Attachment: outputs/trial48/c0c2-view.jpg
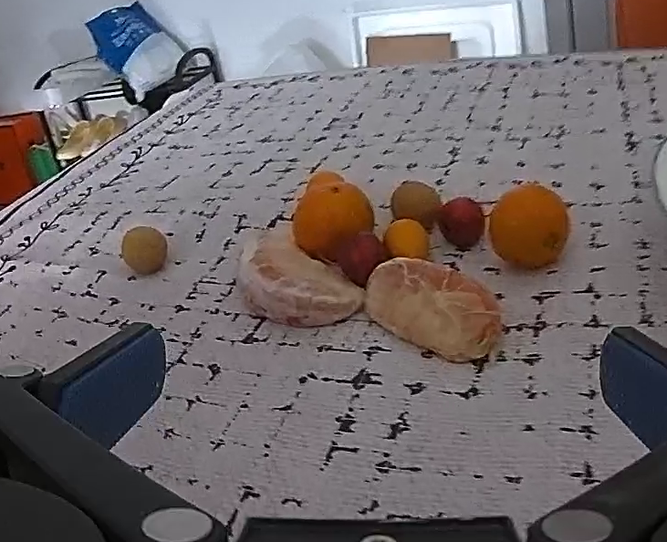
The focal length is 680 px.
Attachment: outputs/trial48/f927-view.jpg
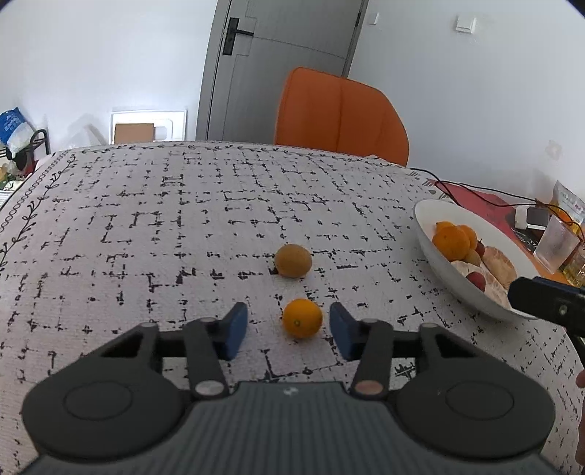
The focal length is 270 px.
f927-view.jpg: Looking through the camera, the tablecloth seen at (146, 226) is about 21.1 centimetres away.
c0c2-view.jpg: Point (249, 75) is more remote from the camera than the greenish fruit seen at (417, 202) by 171.1 centimetres.
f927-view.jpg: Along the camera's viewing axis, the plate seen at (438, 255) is 21.6 centimetres out.
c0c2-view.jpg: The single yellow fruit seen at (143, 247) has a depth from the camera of 36.8 centimetres.
